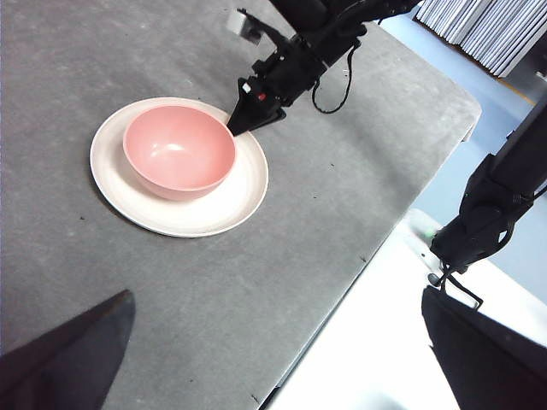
> What distance is the bowl at column 180, row 153 from the camera at? I need it in centimeters. Answer in JSON.
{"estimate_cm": 48.2}
> What distance is the spot at pixel column 234, row 392 from the camera at? I need it in centimeters. Answer in JSON.
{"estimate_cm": 35.4}
> What distance is the plate at column 214, row 209 from the camera at? I need it in centimeters. Answer in JSON.
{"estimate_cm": 45.5}
> What distance is the spot at pixel column 287, row 60 from the camera at? I need it in centimeters. Answer in JSON.
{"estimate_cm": 46.2}
